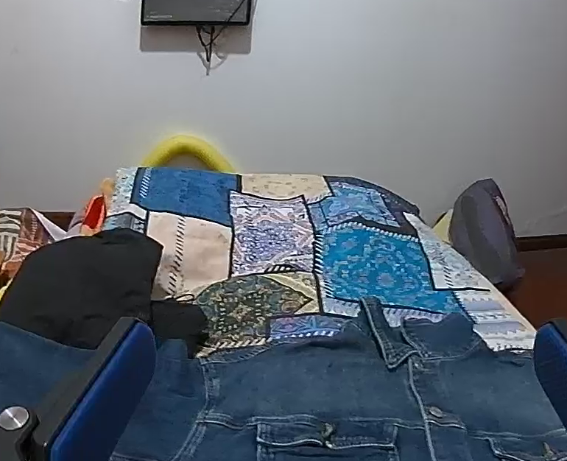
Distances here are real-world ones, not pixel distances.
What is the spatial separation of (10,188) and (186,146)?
0.80 metres

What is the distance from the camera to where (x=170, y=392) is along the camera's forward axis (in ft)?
1.48

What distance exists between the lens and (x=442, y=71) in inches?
65.29

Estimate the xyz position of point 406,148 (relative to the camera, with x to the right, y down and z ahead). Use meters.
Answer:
(0.497, -0.334, 1.778)

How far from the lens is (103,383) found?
0.302 feet

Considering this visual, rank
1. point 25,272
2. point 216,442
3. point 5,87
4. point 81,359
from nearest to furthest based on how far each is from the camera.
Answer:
point 216,442 → point 81,359 → point 25,272 → point 5,87

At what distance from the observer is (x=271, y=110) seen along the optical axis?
1.66 meters

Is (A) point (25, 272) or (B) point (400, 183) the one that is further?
(B) point (400, 183)

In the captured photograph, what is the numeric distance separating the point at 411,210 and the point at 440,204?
35.55 inches

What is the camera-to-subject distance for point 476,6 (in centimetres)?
155.8

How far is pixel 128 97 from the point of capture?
1573 mm

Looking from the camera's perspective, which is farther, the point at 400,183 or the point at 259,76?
the point at 400,183

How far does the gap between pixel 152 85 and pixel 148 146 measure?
0.23m

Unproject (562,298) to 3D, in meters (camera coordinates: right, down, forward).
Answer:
(1.175, 0.314, 1.652)

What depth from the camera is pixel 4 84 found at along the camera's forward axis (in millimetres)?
1473

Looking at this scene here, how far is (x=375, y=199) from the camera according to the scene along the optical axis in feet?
3.40

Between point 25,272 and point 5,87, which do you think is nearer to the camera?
point 25,272

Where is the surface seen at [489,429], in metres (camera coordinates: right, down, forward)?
(0.212, 0.219, 0.416)

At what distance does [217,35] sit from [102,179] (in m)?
0.70

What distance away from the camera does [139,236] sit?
70.4 centimetres

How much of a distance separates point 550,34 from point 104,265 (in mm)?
1985

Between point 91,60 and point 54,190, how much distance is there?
538mm

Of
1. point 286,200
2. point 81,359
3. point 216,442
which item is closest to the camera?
point 216,442
